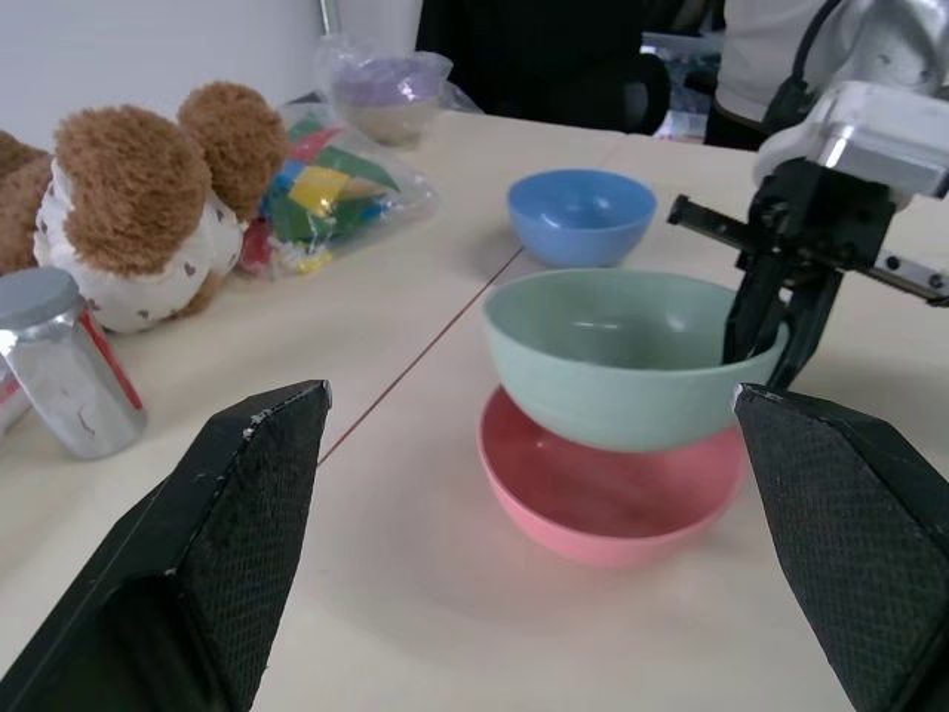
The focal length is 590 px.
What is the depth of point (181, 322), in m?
0.433
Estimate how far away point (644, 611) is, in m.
0.247
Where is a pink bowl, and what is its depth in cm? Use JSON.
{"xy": [614, 511], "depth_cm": 28.4}
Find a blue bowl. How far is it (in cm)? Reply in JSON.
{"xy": [598, 215], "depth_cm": 50.9}
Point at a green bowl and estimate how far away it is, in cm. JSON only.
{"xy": [608, 355], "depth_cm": 32.0}
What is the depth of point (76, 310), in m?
0.298
